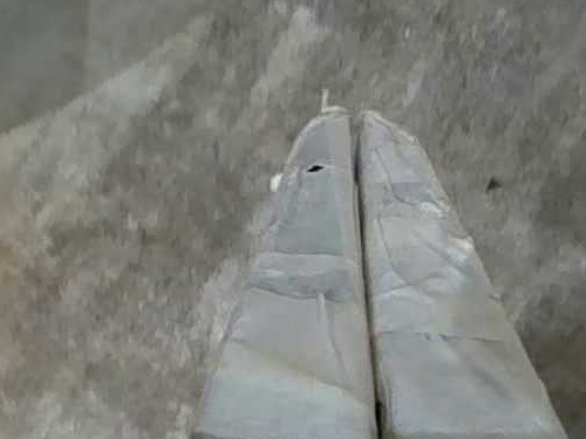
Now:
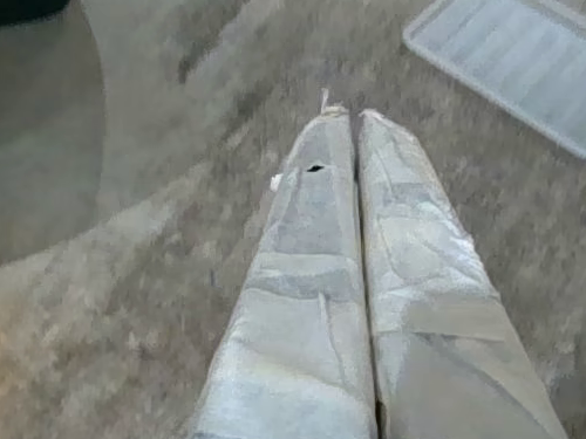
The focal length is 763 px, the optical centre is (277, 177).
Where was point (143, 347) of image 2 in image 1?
[143, 229]
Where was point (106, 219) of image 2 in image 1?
[95, 85]
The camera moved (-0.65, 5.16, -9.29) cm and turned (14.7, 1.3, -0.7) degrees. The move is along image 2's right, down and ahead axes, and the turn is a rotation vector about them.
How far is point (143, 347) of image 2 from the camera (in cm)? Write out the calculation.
In image 1: (143, 229)
Lens distortion: small
Without the rotation = (143, 229) rotated by (-14.7, -1.3, 0.7) degrees = (116, 433)
Parallax in y = 433 − 347 = 86 px
Pixels from centre = 433 − 177 = 256 px
Depth = (focal length × move down − pixels from centre × move ahead) ÷ parallax = (763 × 5.16 − 256 × (-9.29)) ÷ 86 = (3937.08 − (-2378.24)) ÷ 86 = 6315.32 ÷ 86 = 73.4 cm
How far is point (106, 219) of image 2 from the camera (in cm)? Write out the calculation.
In image 1: (95, 85)
Lens distortion: small
Without the rotation = (95, 85) rotated by (-14.7, -1.3, 0.7) degrees = (76, 280)
Parallax in y = 280 − 219 = 61 px
Pixels from centre = 280 − 177 = 103 px
Depth = (focal length × move down − pixels from centre × move ahead) ÷ parallax = (763 × 5.16 − 103 × (-9.29)) ÷ 61 = (3937.08 − (-956.87)) ÷ 61 = 4893.95 ÷ 61 = 80.2 cm
